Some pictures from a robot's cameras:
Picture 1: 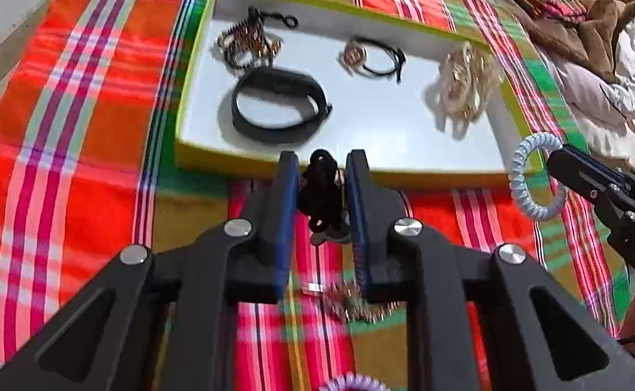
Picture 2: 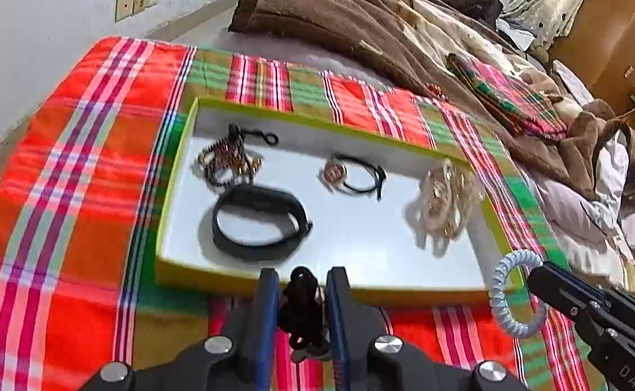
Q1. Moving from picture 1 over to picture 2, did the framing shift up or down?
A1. up

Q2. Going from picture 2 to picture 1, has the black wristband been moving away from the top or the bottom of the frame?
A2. the bottom

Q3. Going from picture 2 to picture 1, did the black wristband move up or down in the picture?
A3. up

